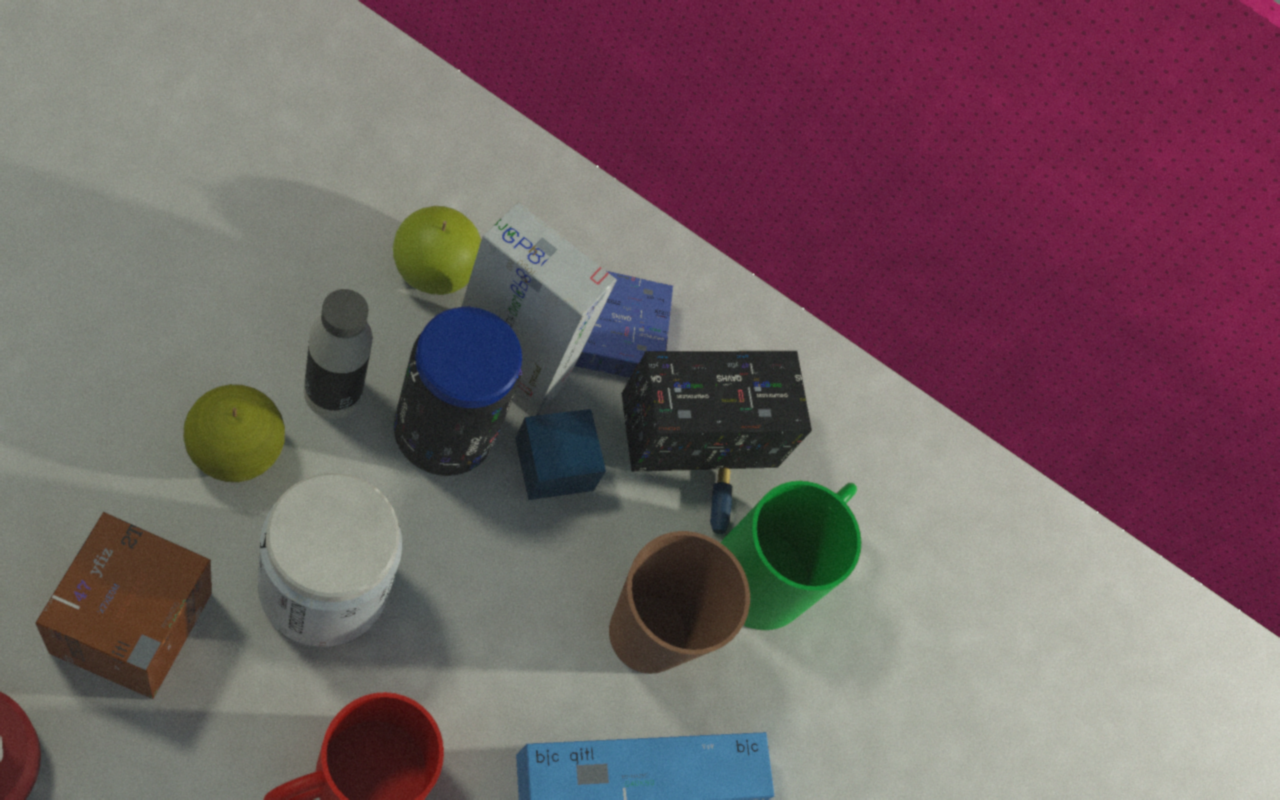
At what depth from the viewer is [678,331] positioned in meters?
1.154

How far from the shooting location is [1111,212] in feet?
3.844

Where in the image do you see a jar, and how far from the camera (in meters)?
(328, 559), 0.890 meters

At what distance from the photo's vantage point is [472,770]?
38.30 inches

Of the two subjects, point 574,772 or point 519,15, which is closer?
point 574,772

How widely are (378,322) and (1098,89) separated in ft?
1.879

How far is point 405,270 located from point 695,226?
1.578 feet

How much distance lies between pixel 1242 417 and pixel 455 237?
0.709 m

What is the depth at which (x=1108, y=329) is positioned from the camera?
1.274 m

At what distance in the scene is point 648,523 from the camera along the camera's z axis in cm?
107.9

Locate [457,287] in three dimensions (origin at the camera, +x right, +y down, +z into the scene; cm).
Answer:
(-13.8, -8.5, 108.5)

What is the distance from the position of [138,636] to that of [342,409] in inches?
9.01

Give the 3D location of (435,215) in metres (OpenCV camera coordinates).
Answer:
(-0.152, -0.137, 1.071)

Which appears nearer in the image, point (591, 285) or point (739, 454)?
point (591, 285)

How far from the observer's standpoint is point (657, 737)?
0.972 meters

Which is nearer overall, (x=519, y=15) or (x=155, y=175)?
(x=155, y=175)

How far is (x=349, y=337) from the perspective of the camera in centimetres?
94.7

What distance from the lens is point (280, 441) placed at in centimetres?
99.0

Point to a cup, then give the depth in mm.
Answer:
(678,602), 1044 mm
